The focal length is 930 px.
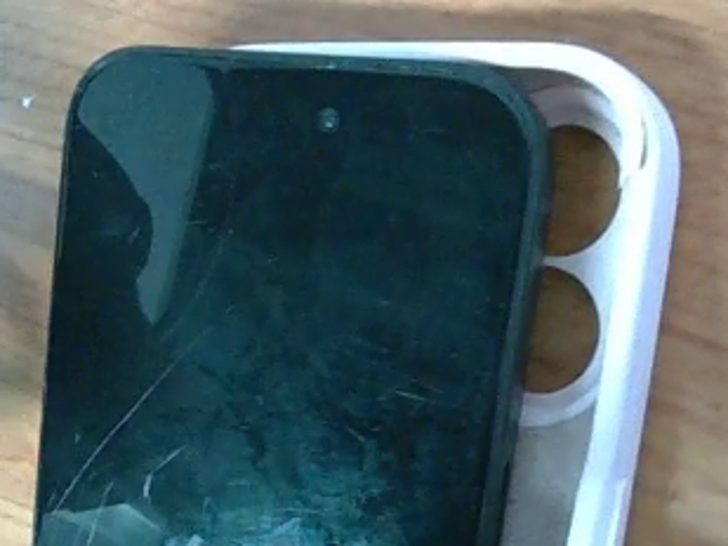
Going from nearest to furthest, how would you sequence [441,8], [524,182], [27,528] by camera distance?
[524,182] → [441,8] → [27,528]

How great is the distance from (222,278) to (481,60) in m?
0.044

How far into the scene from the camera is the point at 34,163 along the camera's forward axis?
17.3 cm

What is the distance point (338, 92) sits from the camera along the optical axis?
0.116 metres

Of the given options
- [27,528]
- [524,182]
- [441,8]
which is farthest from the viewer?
[27,528]

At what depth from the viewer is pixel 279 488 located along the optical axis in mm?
120

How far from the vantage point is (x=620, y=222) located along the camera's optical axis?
112mm

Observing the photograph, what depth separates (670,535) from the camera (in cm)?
10.9

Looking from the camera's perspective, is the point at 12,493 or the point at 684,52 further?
the point at 12,493

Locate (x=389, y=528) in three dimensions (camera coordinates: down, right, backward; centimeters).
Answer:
(3.2, 0.3, -11.2)

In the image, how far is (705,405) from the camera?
0.107 m

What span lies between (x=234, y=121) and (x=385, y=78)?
0.022 meters

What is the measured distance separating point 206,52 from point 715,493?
0.284 ft

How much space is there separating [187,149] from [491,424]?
5.6 cm

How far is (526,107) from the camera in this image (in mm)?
105

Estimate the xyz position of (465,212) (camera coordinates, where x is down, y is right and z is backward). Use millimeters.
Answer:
(-7, 12, -108)

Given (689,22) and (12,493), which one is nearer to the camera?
(689,22)

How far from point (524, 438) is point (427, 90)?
4.5 cm

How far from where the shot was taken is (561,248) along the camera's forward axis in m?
0.117

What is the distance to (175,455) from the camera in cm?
12.9

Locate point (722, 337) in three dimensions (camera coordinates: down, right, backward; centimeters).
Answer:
(0.8, 4.2, -10.6)

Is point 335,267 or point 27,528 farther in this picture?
point 27,528
